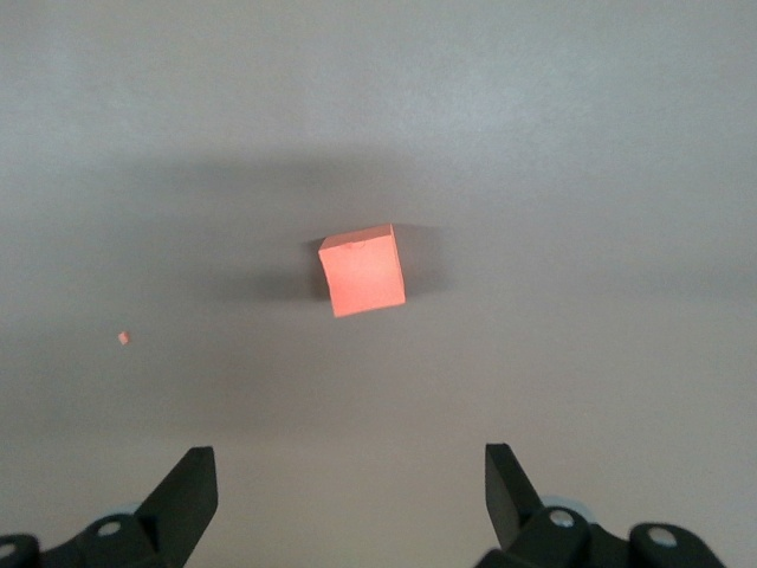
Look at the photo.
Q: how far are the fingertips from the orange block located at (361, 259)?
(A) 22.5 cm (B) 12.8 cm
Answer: A
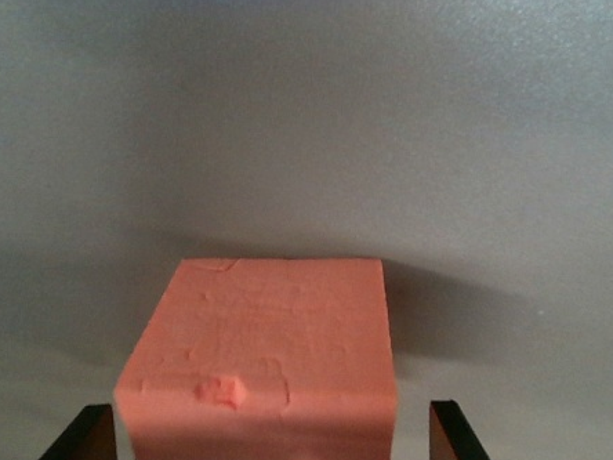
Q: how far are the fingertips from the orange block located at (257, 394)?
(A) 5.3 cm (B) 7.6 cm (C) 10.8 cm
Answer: A
